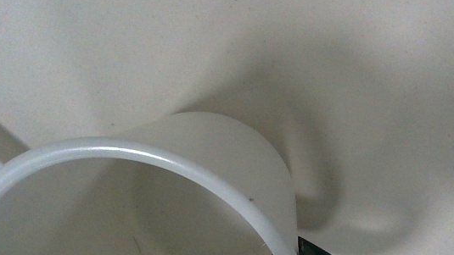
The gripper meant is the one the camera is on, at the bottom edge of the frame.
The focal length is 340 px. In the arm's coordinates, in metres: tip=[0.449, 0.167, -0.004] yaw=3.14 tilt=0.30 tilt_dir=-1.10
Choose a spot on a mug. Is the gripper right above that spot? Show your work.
Mug: at (149, 251)
Where the gripper would land: (285, 194)
Error right in the image ≈ -0.067 m
Error up in the image ≈ -0.033 m
Image right, in the arm's axes = (cos(yaw), sin(yaw)) = (cos(3.14), sin(3.14)) = (-1.000, 0.002)
Image up, in the arm's axes = (-sin(yaw), cos(yaw)) = (-0.002, -1.000)
Move = error right * image right + error up * image up = -0.067 * (-1.000, 0.002) + (-0.033) * (-0.002, -1.000) = (0.067, 0.033) m
New position = tip + move = (0.449, 0.167) + (0.067, 0.033) = (0.516, 0.200) m
Length of the move = sqrt(0.067^2 + 0.033^2) = 0.075 m
Lined up (within 0.02 m)? 0.075 >= 0.02, so no
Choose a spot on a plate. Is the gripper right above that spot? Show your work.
Plate: at (361, 72)
Where the gripper would land: (285, 194)
Error right in the image ≈ 0.030 m
Error up in the image ≈ 0.055 m
Image right, in the arm's axes = (cos(yaw), sin(yaw)) = (cos(3.14), sin(3.14)) = (-1.000, 0.002)
Image up, in the arm's axes = (-sin(yaw), cos(yaw)) = (-0.002, -1.000)
Move = error right * image right + error up * image up = 0.030 * (-1.000, 0.002) + 0.055 * (-0.002, -1.000) = (-0.030, -0.055) m
New position = tip + move = (0.449, 0.167) + (-0.030, -0.055) = (0.419, 0.112) m
Length of the move = sqrt((-0.030)^2 + (-0.055)^2) = 0.063 m
Lined up (within 0.02 m)? 0.063 >= 0.02, so no
